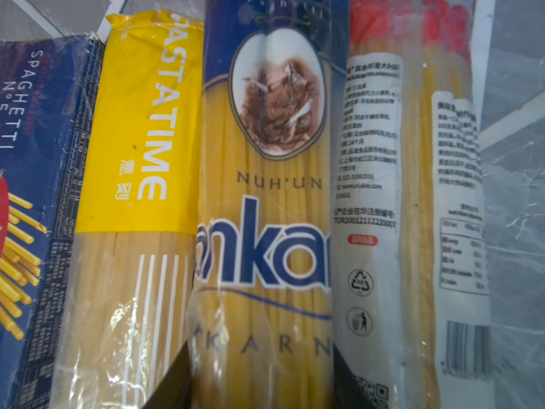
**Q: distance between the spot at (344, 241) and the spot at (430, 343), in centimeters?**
5.1 cm.

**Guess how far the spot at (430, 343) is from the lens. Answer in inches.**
3.9 in.

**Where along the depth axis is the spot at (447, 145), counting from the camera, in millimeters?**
120 mm.

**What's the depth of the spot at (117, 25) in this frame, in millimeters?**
161 mm.

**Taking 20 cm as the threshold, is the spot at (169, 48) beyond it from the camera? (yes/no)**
No.

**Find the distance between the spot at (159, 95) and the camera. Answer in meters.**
0.135 m.

